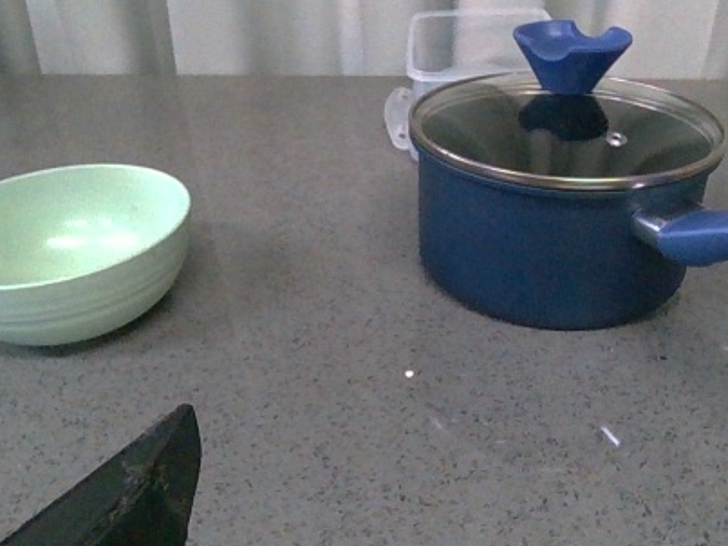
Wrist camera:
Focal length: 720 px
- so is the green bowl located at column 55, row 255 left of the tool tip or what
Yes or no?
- Yes
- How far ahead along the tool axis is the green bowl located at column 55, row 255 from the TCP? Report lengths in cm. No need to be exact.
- Looking down the gripper's axis, the fingertips are behind the green bowl located at column 55, row 255 by 29 centimetres.
